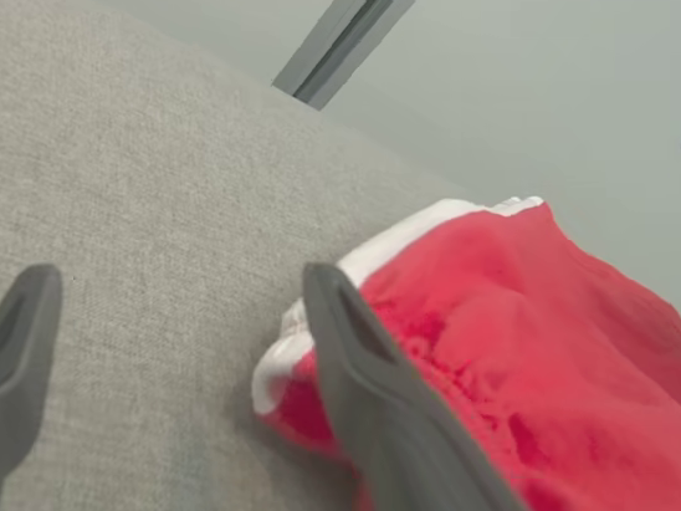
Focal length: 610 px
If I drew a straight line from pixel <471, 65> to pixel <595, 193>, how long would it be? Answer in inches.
Approximately 10.9 inches.
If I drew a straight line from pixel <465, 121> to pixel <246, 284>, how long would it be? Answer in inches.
Approximately 23.8 inches.
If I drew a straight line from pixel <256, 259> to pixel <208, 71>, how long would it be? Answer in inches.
Approximately 5.1 inches.
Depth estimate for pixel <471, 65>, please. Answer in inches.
Approximately 27.1 inches.
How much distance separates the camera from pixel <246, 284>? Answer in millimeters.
Approximately 181 millimeters.
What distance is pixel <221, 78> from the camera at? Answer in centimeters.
Approximately 28.2 centimeters.
